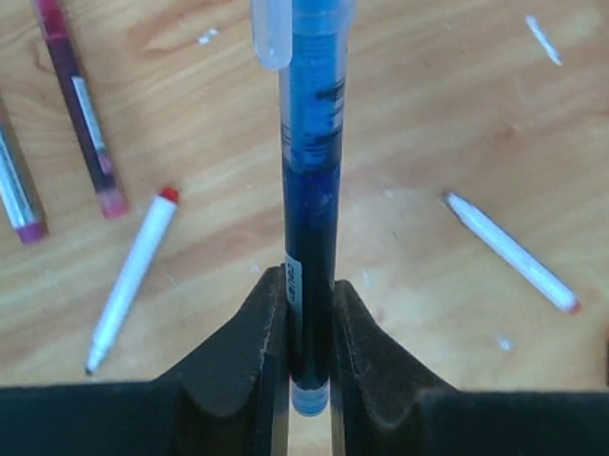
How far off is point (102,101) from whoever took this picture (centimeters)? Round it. 24
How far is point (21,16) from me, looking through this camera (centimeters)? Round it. 23
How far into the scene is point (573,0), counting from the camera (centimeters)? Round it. 27
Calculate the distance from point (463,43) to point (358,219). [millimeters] 95
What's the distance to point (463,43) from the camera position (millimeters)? 259
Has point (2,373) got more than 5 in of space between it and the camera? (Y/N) Y
